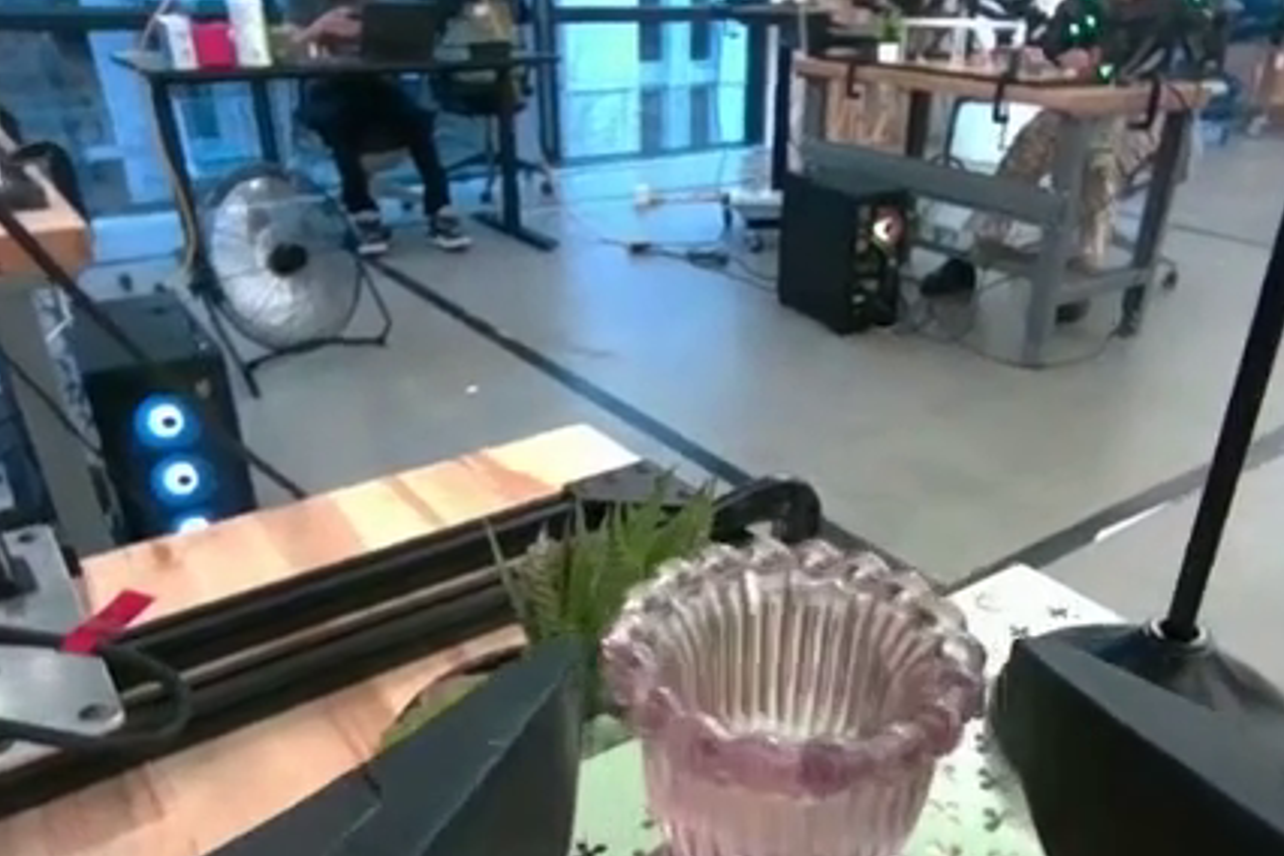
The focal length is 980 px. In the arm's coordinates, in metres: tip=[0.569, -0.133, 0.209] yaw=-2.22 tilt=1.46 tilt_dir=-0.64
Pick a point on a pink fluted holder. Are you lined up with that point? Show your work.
Pink fluted holder: at (785, 776)
Spot straight below the gripper: (817, 692)
Offset right in the image ≈ -0.004 m
Offset up in the image ≈ -0.019 m
Image right, in the arm's axes = (cos(yaw), sin(yaw)) = (cos(-2.22), sin(-2.22)) = (-0.605, -0.797)
Image up, in the arm's axes = (-sin(yaw), cos(yaw)) = (0.797, -0.605)
Move = offset right · image right + offset up · image up = -0.004 · (-0.605, -0.797) + (-0.019) · (0.797, -0.605) = (-0.013, 0.015) m
Goal = tip + move = (0.569, -0.133) + (-0.013, 0.015) = (0.556, -0.118) m
Length of the move = √((-0.013)² + 0.015²) = 0.01985 m
Lined up (within 0.02 m)? 0.01985 < 0.02, so yes
